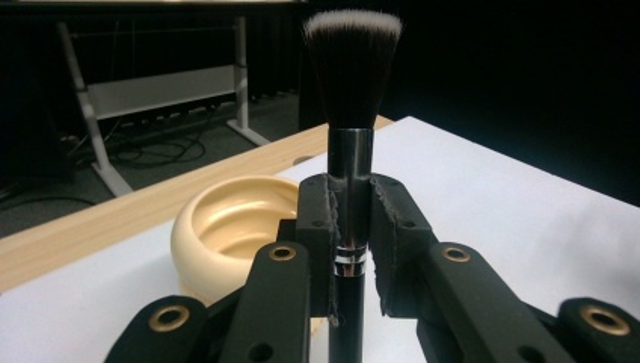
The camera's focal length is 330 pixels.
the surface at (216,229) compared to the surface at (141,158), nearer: the surface at (216,229)
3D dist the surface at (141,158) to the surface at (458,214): 1684mm
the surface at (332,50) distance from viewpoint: 82mm
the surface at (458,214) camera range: 391mm
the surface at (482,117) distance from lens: 808mm
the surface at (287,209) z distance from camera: 252mm
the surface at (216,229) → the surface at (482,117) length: 765mm
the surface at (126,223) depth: 353mm
